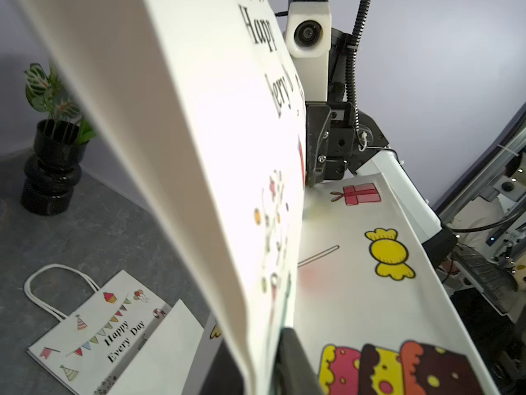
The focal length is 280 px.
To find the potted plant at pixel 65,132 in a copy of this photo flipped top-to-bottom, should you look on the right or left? Left.
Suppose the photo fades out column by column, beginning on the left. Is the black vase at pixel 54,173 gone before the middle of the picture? Yes.
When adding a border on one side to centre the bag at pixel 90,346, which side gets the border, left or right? Left.
